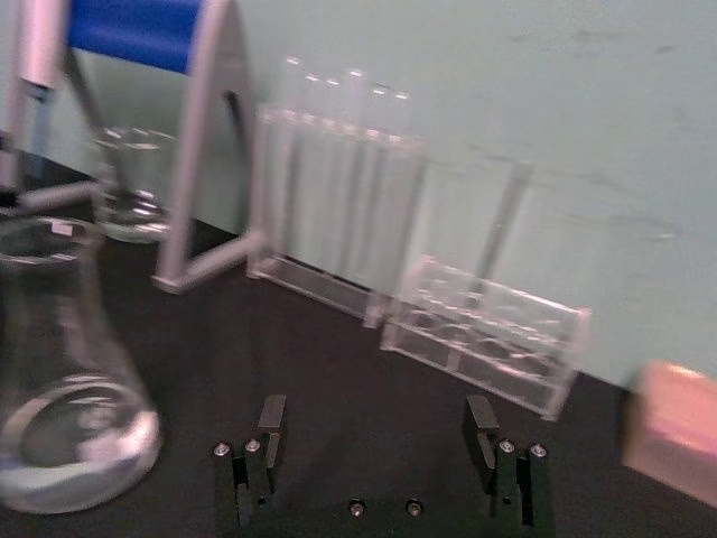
(1) The spot at pixel (439,323) vs the flask at pixel (63,381): is the first one farther from the camera? (yes/no)
Solution: yes
(2) How far do you reckon the spot at pixel (497,146) is from the flask at pixel (63,381)? Answer in mm. A rough figure will do. Digits only.
Solution: 372
(3) Compute the depth of the spot at pixel (497,146) in camera coordinates. Answer in mm. A rough figure will do. Digits only.
Solution: 398
(4) What distance is the spot at pixel (263,117) from the camera at? Answer in mm. A rough figure will do. Digits only.
Solution: 424
(5) Which one is deeper in the image, the spot at pixel (424,89) or the spot at pixel (381,446)?
Solution: spot at pixel (424,89)
(6) how far apart the spot at pixel (71,196) and the spot at pixel (137,458)
Answer in mm. A rough figure will do. Digits only.
Solution: 480
